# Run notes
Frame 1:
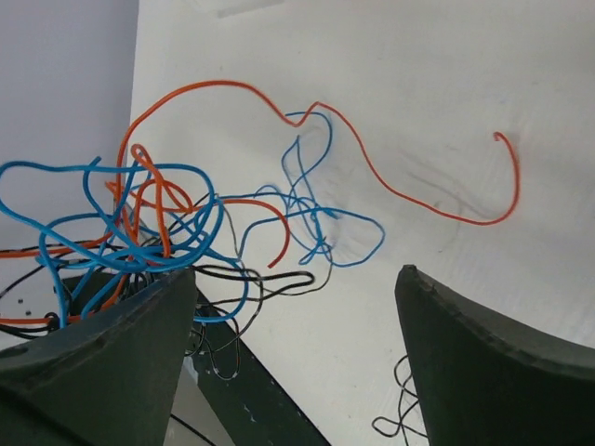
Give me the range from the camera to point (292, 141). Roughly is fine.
As far as I can tell, point (292, 141) is 356 mm from the camera.

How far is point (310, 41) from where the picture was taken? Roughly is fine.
Relative to the camera, point (310, 41) sits at a depth of 330 mm.

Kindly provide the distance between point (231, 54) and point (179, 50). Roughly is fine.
Straight-line distance, point (231, 54) to point (179, 50): 128 mm.

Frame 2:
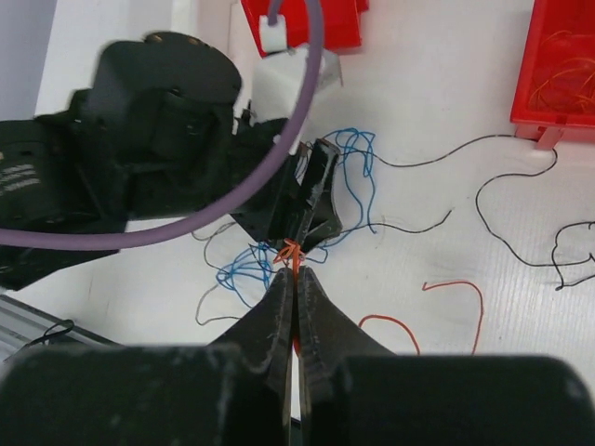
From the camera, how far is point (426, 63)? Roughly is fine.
Point (426, 63) sits 422 mm from the camera.

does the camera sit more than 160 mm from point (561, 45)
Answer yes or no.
yes

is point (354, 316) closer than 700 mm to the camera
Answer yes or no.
yes

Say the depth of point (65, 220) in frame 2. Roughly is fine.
The distance between the lens and point (65, 220) in frame 2 is 201 mm.

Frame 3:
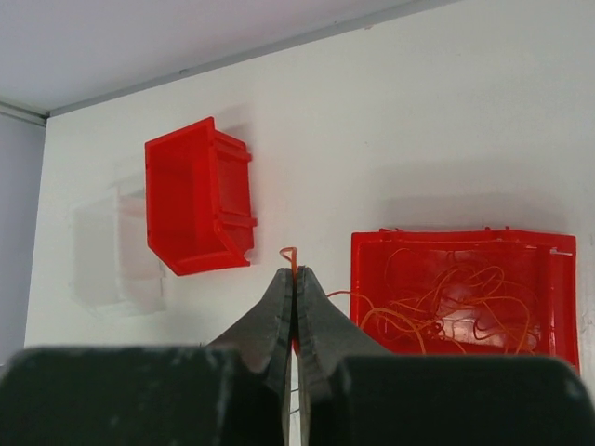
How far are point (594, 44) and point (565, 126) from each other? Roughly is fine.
The estimated distance from point (565, 126) to point (594, 44) is 78 mm.

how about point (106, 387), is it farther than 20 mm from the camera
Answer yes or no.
yes

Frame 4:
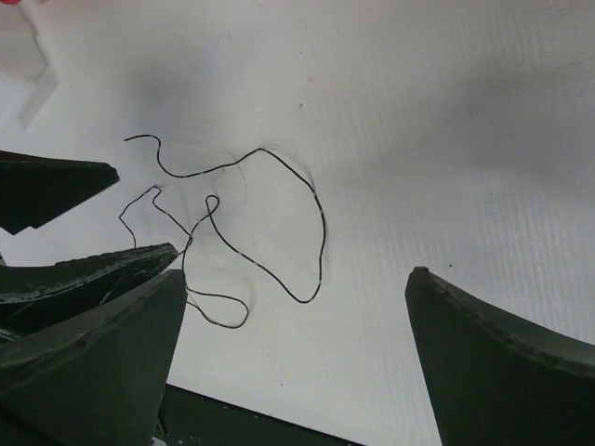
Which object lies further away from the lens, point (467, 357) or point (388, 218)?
Between point (467, 357) and point (388, 218), the greater distance from the camera belongs to point (388, 218).

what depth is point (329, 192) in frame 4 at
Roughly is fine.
Along the camera's viewing axis, point (329, 192) in frame 4 is 255 mm out.

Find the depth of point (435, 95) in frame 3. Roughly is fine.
The z-distance from the camera to point (435, 95) in frame 3 is 425 mm.

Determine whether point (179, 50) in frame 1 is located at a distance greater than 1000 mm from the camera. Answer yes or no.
no

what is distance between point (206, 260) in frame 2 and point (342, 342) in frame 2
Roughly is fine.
The straight-line distance between point (206, 260) in frame 2 and point (342, 342) in frame 2 is 446 mm.

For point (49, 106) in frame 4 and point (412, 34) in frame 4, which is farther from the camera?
Between point (49, 106) in frame 4 and point (412, 34) in frame 4, the object deeper in the scene is point (49, 106) in frame 4.

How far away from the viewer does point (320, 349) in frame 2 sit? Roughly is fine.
The estimated depth of point (320, 349) in frame 2 from the camera is 74 mm.

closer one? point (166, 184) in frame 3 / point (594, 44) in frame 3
Between point (166, 184) in frame 3 and point (594, 44) in frame 3, the one closer to the camera is point (594, 44) in frame 3.

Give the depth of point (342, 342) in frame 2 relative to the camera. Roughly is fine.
Seen from the camera, point (342, 342) in frame 2 lies at a depth of 79 mm.

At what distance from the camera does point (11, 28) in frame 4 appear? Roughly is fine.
The camera is separated from point (11, 28) in frame 4 by 371 mm.

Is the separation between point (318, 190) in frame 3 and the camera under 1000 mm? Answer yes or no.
yes

